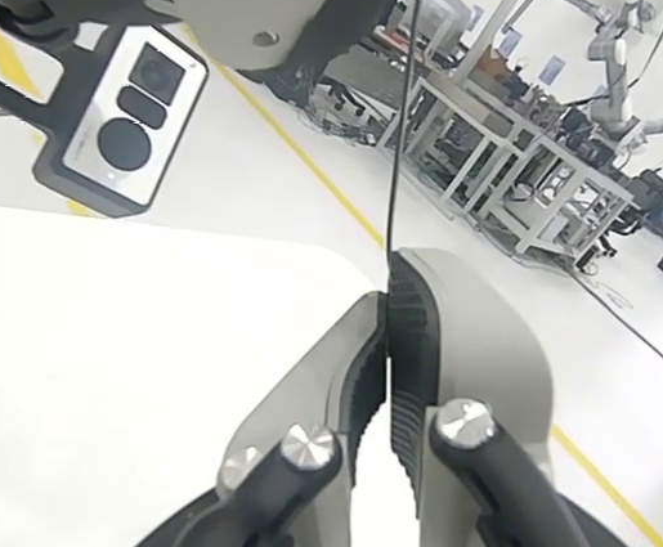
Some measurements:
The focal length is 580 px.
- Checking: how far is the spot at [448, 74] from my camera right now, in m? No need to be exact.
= 4.25
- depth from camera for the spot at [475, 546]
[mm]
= 79
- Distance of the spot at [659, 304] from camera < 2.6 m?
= no
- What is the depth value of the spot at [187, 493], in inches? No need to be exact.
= 13
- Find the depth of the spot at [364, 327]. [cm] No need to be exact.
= 11
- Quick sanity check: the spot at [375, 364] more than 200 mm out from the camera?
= no
